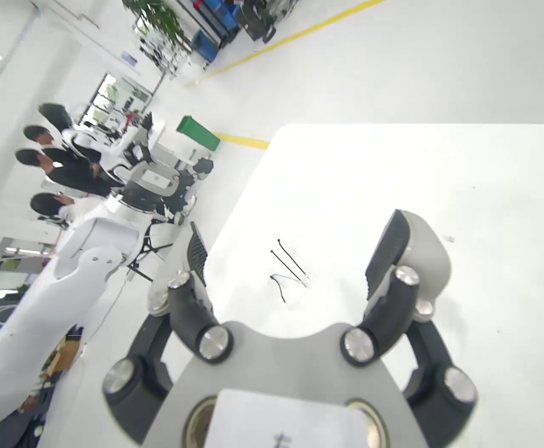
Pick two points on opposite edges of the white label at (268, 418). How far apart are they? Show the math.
Actual span ≈ 3.5 cm
Opposite edges: (212, 418), (365, 418)
Apparent span = 365 - 212 = 153 px
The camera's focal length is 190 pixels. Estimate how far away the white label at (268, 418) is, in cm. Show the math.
Depth = focal length × actual span / apparent span = 190 × 3.5 / 153 = 4.3 cm
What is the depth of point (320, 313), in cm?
31.9
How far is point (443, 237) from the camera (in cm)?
25.4
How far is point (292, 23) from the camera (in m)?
2.62
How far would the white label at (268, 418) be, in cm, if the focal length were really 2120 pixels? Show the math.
Depth = focal length × actual span / apparent span = 2120 × 3.5 / 153 = 48.5 cm
